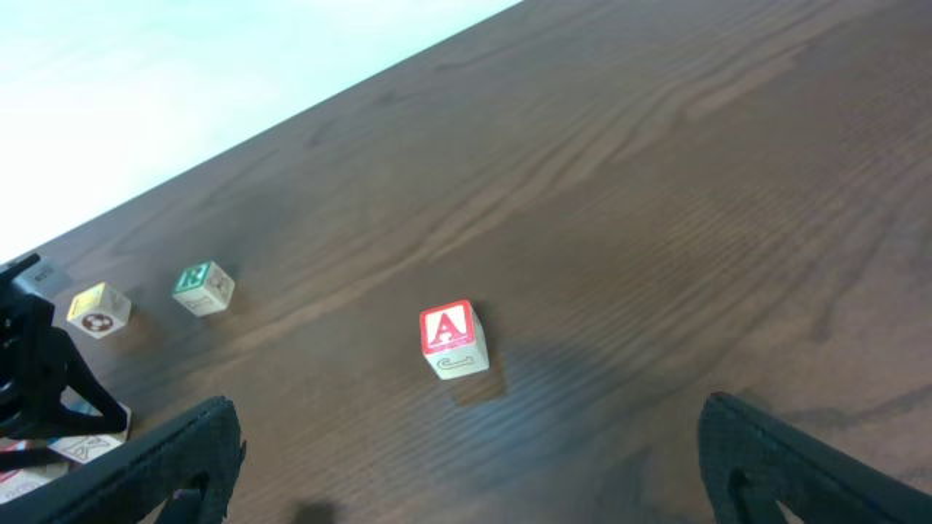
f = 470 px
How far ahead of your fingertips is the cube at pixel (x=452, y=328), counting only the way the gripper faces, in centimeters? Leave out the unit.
14.9
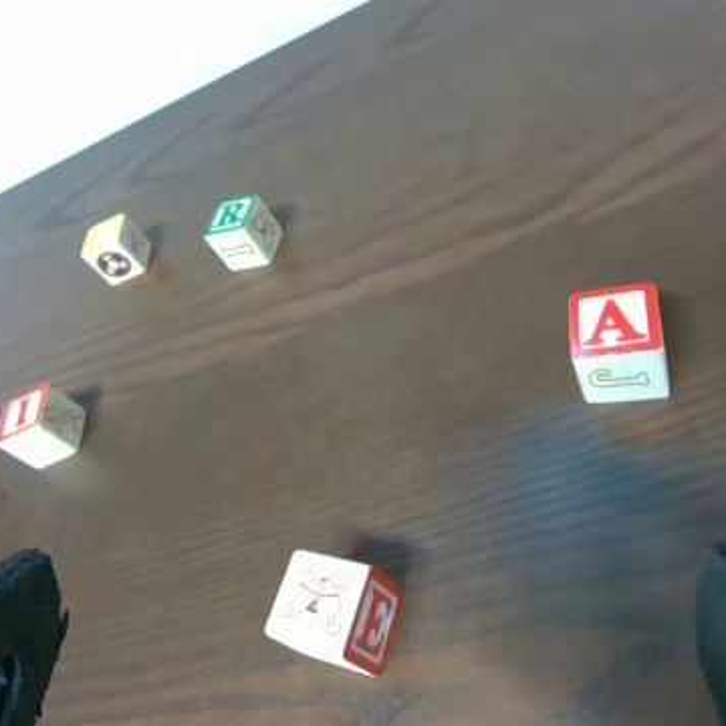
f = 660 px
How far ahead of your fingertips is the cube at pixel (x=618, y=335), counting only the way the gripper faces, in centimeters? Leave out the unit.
13.4
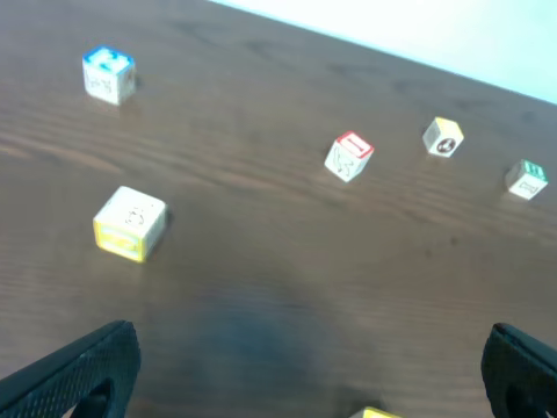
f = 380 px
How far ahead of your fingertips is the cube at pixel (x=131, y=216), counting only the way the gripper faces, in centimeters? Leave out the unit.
13.0
